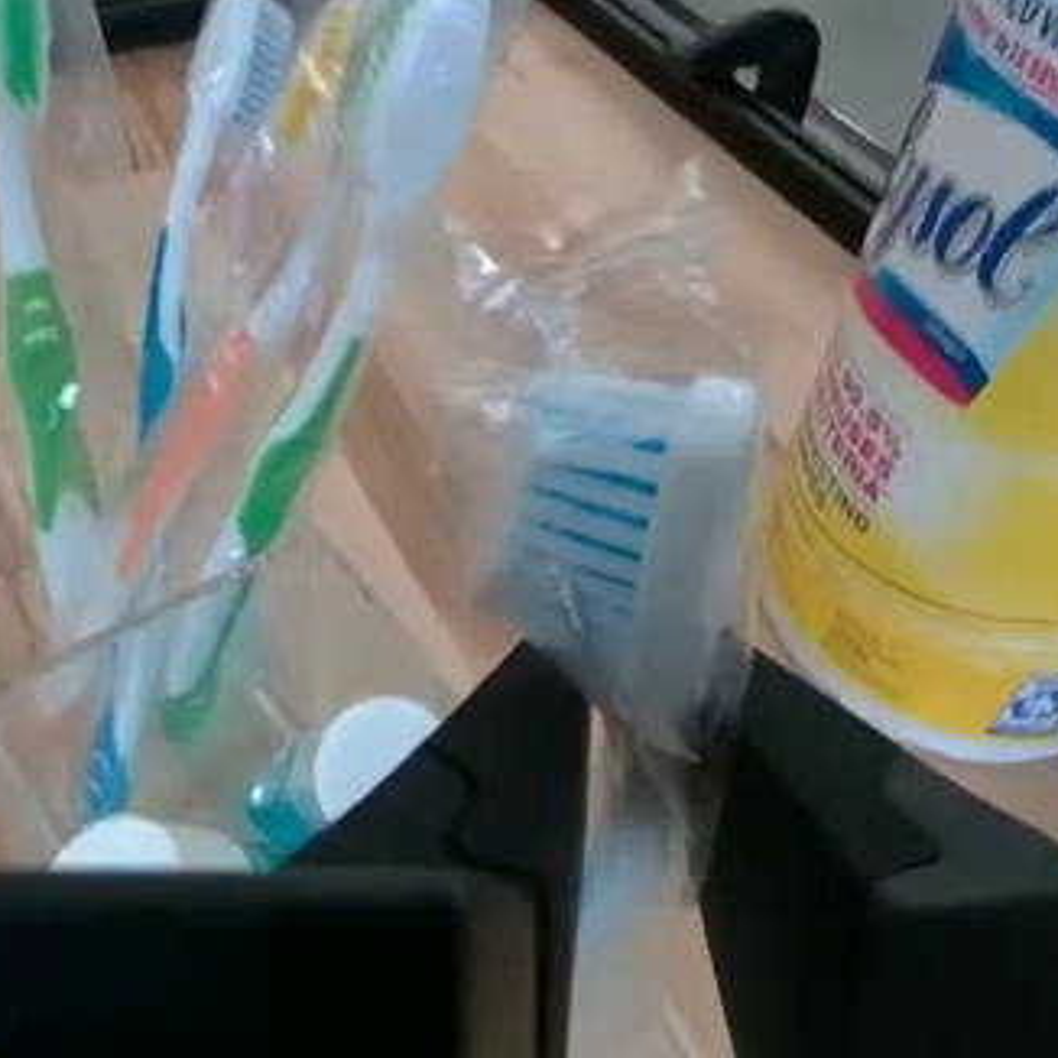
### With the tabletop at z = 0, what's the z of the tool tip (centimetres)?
Around 14.5 cm.

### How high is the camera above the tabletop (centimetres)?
Around 23.6 cm.

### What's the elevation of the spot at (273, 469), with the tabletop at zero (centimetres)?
Around 10.3 cm.

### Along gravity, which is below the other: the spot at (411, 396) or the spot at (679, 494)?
The spot at (411, 396).

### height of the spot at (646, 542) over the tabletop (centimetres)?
Around 17.4 cm.

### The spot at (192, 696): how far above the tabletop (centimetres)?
Around 3.7 cm.

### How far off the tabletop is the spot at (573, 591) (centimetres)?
Around 16.7 cm.

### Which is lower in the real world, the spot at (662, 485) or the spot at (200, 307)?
The spot at (200, 307).

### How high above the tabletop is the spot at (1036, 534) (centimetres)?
Around 8.5 cm.

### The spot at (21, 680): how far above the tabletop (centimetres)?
Around 0.0 cm.

